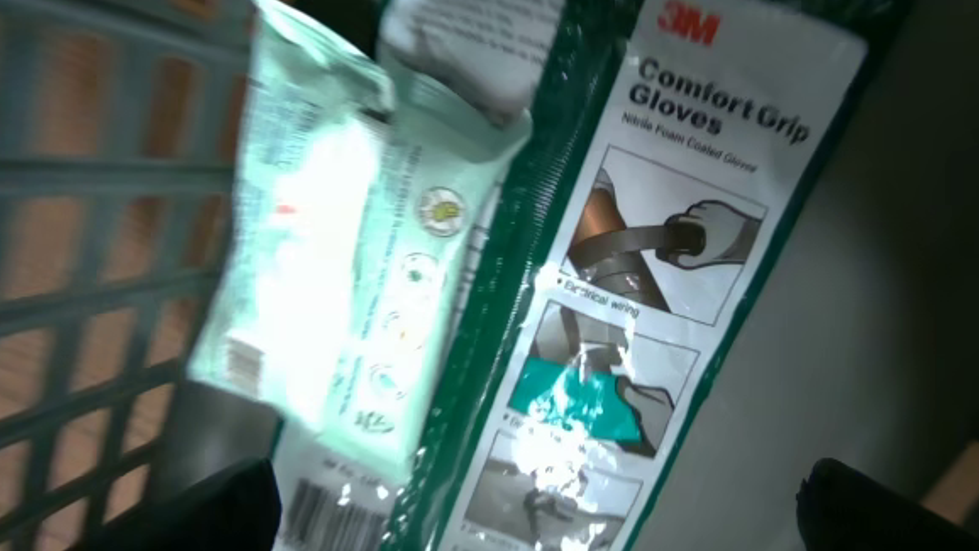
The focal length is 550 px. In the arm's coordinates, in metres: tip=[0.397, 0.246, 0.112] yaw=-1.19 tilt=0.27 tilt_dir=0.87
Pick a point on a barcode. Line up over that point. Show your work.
Barcode: at (336, 531)
Where the gripper would land: (563, 350)
Offset right in the image ≈ -0.084 m
Offset up in the image ≈ -0.078 m
Image right, in the arm's axes = (cos(yaw), sin(yaw)) = (cos(-1.19), sin(-1.19)) = (0.372, -0.928)
Image up, in the arm's axes = (-sin(yaw), cos(yaw)) = (0.928, 0.372)
Move = offset right · image right + offset up · image up = -0.084 · (0.372, -0.928) + (-0.078) · (0.928, 0.372) = (-0.104, 0.049) m
New position = tip + move = (0.397, 0.246) + (-0.104, 0.049) = (0.293, 0.295) m
Distance to move = √((-0.104)² + 0.049²) = 0.115 m
Lined up before moving (within 0.02 m)? 0.115 ≥ 0.02, so no
